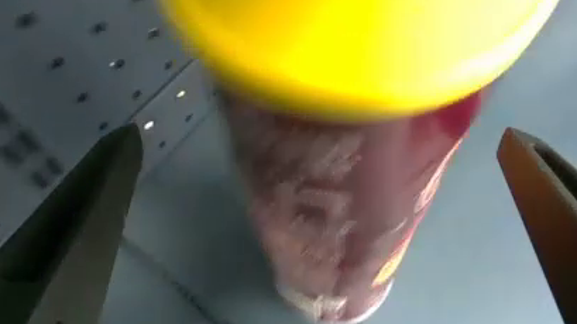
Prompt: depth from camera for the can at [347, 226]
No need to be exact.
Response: Approximately 0.12 m

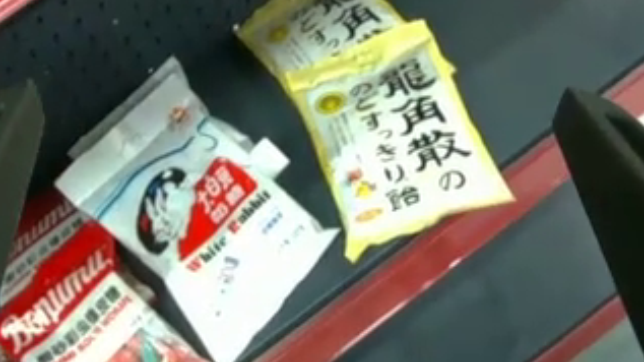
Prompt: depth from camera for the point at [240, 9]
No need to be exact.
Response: Approximately 0.65 m

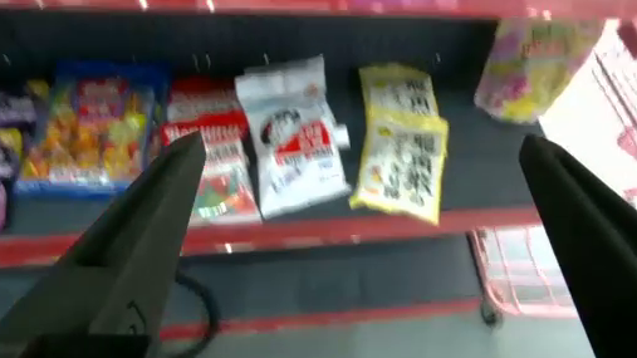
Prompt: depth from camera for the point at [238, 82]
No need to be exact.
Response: Approximately 0.63 m

